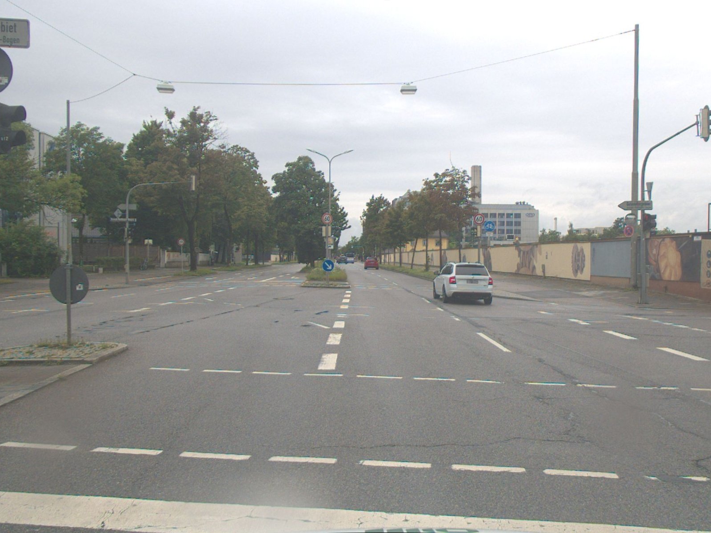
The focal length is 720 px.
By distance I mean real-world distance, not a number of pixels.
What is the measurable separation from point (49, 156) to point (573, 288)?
42223mm

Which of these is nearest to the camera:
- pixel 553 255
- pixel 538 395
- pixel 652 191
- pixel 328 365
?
pixel 538 395

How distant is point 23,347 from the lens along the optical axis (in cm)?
1255

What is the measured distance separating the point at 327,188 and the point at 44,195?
38.6m

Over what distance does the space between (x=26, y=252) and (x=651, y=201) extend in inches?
1515

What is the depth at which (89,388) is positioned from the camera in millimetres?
8233

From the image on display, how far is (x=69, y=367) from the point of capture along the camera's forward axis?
9.67m

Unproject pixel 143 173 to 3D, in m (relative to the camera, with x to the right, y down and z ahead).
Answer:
(-18.10, -7.62, 62.15)

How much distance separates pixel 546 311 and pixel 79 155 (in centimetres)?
4650

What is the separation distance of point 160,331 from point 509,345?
6.93m

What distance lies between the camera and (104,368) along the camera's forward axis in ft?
32.1

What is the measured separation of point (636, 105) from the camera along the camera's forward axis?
3176 cm

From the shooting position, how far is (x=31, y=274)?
4752cm

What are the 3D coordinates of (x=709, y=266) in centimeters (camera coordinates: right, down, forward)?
(1314, -1, 2613)

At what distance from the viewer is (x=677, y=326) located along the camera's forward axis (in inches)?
686

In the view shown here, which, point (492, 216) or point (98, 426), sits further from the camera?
point (492, 216)

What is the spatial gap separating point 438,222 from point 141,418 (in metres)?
46.0

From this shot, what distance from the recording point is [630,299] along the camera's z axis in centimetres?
2754

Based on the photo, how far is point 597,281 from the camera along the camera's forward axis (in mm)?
37117

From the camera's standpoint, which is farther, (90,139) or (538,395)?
(90,139)

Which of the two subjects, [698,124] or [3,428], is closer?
[3,428]

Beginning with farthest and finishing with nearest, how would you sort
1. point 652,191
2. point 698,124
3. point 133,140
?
point 133,140 → point 652,191 → point 698,124

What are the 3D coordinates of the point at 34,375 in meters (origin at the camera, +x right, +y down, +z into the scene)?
(-4.02, 1.30, 9.17)
